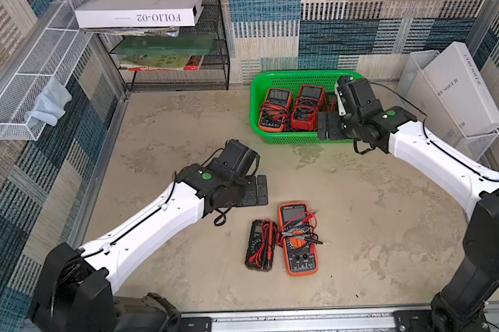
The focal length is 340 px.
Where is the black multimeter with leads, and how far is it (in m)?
(264, 234), 0.854 m
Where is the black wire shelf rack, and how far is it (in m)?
(196, 58), 1.061 m
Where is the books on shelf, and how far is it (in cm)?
(134, 52), 94.2 cm
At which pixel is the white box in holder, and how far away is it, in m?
(454, 79), 0.959 m
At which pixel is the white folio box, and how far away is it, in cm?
(123, 8), 81.6 cm
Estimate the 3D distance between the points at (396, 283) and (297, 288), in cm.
23.6
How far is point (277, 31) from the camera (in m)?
1.10
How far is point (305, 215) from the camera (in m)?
0.88
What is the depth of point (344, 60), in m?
1.20
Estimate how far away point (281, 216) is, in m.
0.88
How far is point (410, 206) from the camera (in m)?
0.95
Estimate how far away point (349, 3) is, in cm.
103.5
